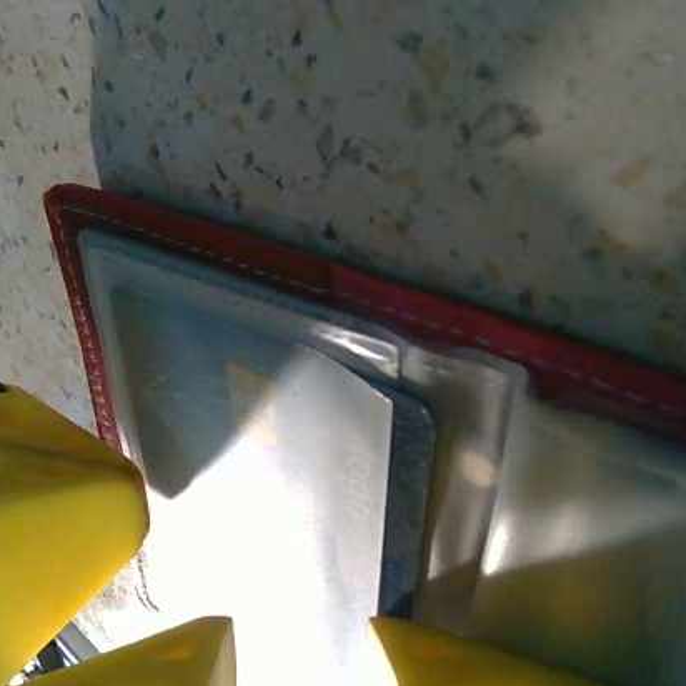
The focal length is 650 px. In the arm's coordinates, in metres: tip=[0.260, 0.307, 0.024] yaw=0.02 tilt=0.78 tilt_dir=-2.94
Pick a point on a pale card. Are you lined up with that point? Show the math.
Pale card: pixel (273, 500)
Spot straight below the gripper: (340, 613)
Error right in the picture ≈ -0.013 m
Error up in the picture ≈ 0.015 m
Picture right, in the arm's axes = (cos(yaw), sin(yaw)) = (cos(0.02), sin(0.02)) = (1.000, 0.020)
Picture up, in the arm's axes = (-sin(yaw), cos(yaw)) = (-0.020, 1.000)
Move = error right × picture right + error up × picture up = -0.013 × (1.000, 0.020) + 0.015 × (-0.020, 1.000) = (-0.013, 0.015) m
Goal = tip + move = (0.260, 0.307) + (-0.013, 0.015) = (0.247, 0.322) m
Distance to move = √((-0.013)² + 0.015²) = 0.01985 m
Lined up (within 0.02 m)? 0.01985 < 0.02, so yes
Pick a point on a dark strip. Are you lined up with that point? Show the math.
Dark strip: pixel (410, 500)
Spot straight below the gripper: (340, 613)
Error right in the picture ≈ 0.010 m
Error up in the picture ≈ 0.028 m
Picture right, in the arm's axes = (cos(yaw), sin(yaw)) = (cos(0.02), sin(0.02)) = (1.000, 0.020)
Picture up, in the arm's axes = (-sin(yaw), cos(yaw)) = (-0.020, 1.000)
Move = error right × picture right + error up × picture up = 0.010 × (1.000, 0.020) + 0.028 × (-0.020, 1.000) = (0.009, 0.028) m
Goal = tip + move = (0.260, 0.307) + (0.009, 0.028) = (0.269, 0.335) m
Distance to move = √(0.009² + 0.028²) = 0.029 m
Lined up (within 0.02 m)? 0.029 ≥ 0.02, so no
